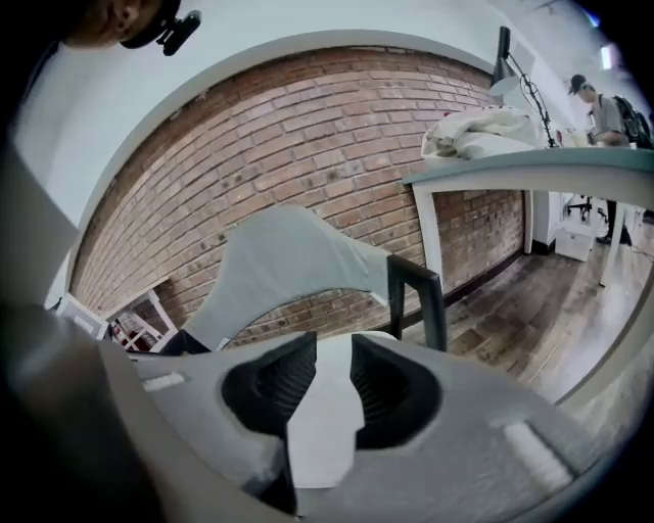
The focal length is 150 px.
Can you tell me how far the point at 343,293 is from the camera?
2.276 feet

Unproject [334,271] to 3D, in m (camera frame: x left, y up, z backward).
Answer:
(-0.013, -0.039, -0.401)

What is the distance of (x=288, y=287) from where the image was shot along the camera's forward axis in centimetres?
43.6

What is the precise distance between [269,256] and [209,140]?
57.5 centimetres

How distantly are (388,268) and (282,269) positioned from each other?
28.9 centimetres

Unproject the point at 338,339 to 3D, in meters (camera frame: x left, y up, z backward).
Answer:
(-0.022, -0.206, -0.353)

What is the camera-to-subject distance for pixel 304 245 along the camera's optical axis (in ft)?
1.35

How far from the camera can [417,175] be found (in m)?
0.48

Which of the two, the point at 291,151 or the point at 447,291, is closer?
the point at 291,151

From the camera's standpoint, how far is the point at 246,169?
1.660 ft

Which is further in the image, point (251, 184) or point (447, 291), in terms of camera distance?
point (447, 291)

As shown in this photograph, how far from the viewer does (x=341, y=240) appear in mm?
367

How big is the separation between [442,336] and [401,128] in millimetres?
755

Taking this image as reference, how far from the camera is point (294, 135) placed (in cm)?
49.0

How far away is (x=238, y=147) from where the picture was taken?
1.562ft

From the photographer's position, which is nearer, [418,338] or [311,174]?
[311,174]

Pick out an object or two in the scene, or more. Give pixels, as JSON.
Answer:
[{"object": "table", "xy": [530, 163]}, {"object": "cloth", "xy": [480, 133]}]

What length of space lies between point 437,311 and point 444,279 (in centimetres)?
76.0
